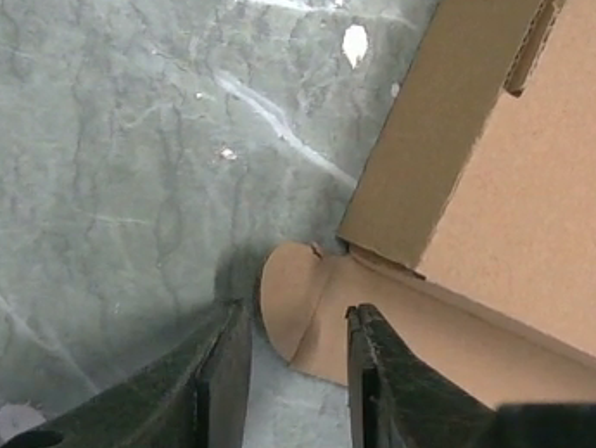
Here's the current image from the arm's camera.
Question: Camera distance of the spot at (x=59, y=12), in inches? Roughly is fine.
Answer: 5

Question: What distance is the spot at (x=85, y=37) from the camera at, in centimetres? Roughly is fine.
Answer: 13

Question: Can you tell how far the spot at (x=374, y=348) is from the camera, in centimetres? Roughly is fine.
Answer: 11

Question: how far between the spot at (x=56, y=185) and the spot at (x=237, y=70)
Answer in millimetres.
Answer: 43

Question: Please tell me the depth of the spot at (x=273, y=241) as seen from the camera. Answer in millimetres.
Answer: 154

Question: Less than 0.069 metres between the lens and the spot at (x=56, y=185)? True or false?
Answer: false

